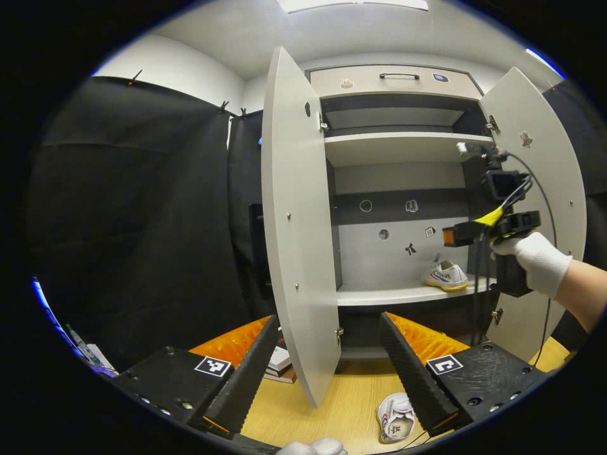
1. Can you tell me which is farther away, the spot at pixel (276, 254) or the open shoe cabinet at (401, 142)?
The open shoe cabinet at (401, 142)
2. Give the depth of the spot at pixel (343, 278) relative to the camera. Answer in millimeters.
Roughly 699mm
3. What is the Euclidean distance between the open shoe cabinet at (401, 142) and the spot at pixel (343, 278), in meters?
Roughly 0.543m
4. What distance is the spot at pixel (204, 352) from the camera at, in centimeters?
Roughly 8.2cm
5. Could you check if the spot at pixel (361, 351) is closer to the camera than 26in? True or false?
True
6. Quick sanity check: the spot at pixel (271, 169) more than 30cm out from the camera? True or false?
False
